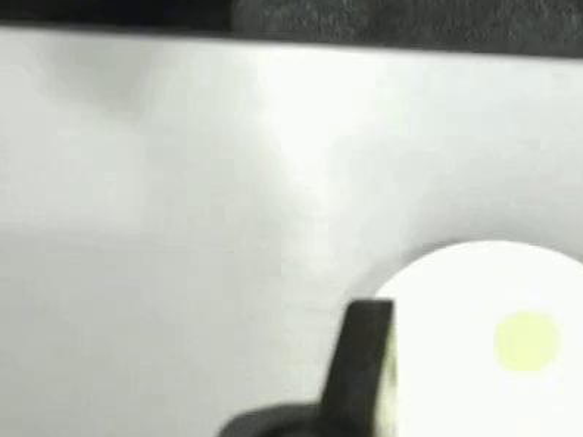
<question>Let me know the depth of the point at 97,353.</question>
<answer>74.5 centimeters</answer>
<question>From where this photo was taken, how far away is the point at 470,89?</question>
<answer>62.3 centimeters</answer>
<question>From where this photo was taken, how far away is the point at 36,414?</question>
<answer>77.2 centimeters</answer>
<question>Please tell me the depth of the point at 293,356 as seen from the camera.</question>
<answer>70.7 centimeters</answer>
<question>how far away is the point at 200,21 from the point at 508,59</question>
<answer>79.5 centimeters</answer>
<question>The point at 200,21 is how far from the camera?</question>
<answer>135.8 centimeters</answer>
